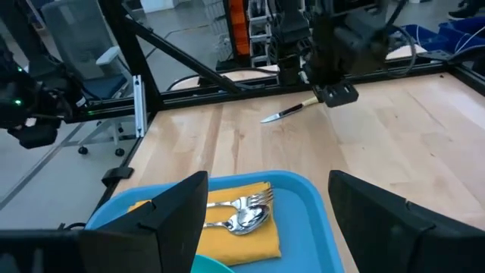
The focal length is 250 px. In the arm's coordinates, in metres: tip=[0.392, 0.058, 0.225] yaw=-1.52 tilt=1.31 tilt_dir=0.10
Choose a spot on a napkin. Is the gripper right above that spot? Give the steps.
Napkin: at (236, 249)
Going straight down, the gripper lands: below the image
Error right in the image ≈ -0.061 m
Error up in the image ≈ 0.091 m
Image right, in the arm's axes = (cos(yaw), sin(yaw)) = (cos(-1.52), sin(-1.52)) = (0.051, -0.999)
Image up, in the arm's axes = (-sin(yaw), cos(yaw)) = (0.999, 0.051)
Move = error right × image right + error up × image up = -0.061 × (0.051, -0.999) + 0.091 × (0.999, 0.051) = (0.088, 0.066) m
New position = tip + move = (0.392, 0.058) + (0.088, 0.066) = (0.480, 0.124) m
Length of the move = √(0.088² + 0.066²) = 0.110 m
Lined up (within 0.02 m)? 0.110 ≥ 0.02, so no
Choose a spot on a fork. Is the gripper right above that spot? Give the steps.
Fork: at (261, 198)
Going straight down, the gripper lands: below the image
Error right in the image ≈ -0.024 m
Error up in the image ≈ 0.160 m
Image right, in the arm's axes = (cos(yaw), sin(yaw)) = (cos(-1.52), sin(-1.52)) = (0.051, -0.999)
Image up, in the arm's axes = (-sin(yaw), cos(yaw)) = (0.999, 0.051)
Move = error right × image right + error up × image up = -0.024 × (0.051, -0.999) + 0.160 × (0.999, 0.051) = (0.159, 0.032) m
New position = tip + move = (0.392, 0.058) + (0.159, 0.032) = (0.551, 0.090) m
Length of the move = √(0.159² + 0.032²) = 0.162 m
Lined up (within 0.02 m)? 0.162 ≥ 0.02, so no
